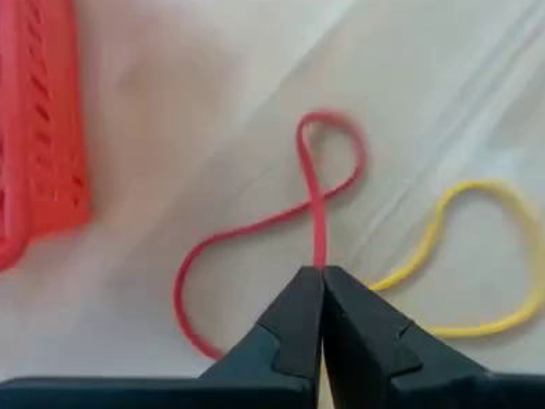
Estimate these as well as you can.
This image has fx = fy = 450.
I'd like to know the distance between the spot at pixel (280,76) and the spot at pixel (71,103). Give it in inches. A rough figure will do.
3 inches
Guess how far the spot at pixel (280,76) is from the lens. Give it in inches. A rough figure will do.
6 inches
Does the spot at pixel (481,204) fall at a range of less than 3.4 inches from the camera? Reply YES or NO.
NO
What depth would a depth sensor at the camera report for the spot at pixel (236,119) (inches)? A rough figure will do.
6 inches
